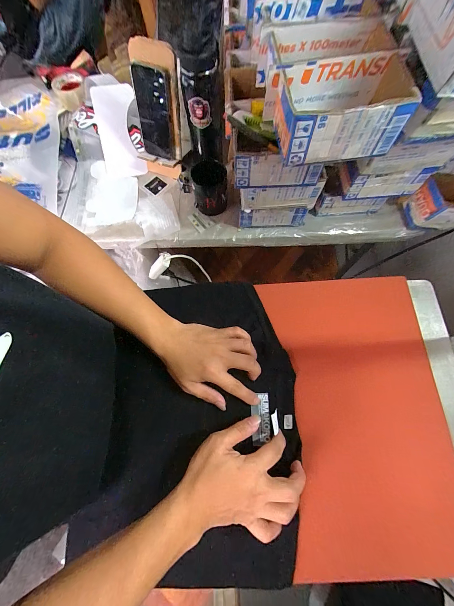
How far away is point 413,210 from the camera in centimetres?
57.1

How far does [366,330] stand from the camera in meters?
0.393

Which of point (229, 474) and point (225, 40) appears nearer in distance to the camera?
point (229, 474)

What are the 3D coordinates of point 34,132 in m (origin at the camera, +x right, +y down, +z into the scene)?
(-0.531, -0.470, 0.673)

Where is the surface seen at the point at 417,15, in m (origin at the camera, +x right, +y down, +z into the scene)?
(0.237, -0.356, 0.303)

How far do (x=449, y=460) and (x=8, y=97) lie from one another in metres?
1.353

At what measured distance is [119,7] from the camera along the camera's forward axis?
1.702 m

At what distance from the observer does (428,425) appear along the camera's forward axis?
34.7cm

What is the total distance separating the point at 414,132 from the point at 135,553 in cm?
61.0

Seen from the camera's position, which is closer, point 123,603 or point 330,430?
point 123,603

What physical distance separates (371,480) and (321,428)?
87mm

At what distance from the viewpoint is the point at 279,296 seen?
0.411 metres

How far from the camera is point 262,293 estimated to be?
1.367ft

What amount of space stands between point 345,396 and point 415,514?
159 mm

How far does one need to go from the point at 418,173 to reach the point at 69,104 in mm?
923

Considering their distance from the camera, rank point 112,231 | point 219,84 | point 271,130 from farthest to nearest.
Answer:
point 112,231 → point 219,84 → point 271,130

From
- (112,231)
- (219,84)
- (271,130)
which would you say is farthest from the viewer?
(112,231)

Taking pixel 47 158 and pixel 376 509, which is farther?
pixel 47 158

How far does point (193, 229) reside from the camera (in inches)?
24.14

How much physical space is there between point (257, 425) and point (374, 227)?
0.547 m

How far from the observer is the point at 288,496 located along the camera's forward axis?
0.281m

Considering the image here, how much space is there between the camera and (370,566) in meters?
0.306

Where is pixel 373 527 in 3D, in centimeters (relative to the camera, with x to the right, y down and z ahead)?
(19.2, 29.5, 32.0)
